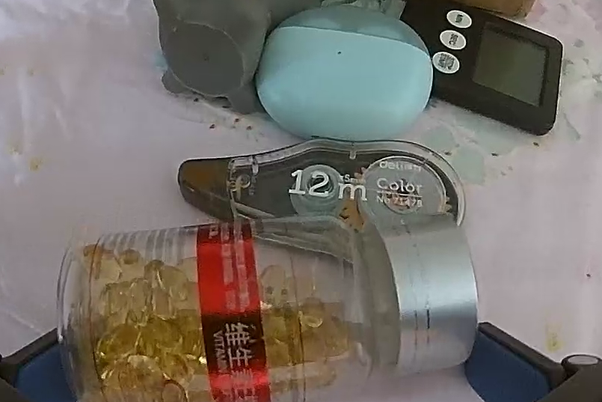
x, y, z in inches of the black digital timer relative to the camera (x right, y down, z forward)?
(3.2, -1.9, 7.8)
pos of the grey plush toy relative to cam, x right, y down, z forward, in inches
(-0.8, -2.4, 6.7)
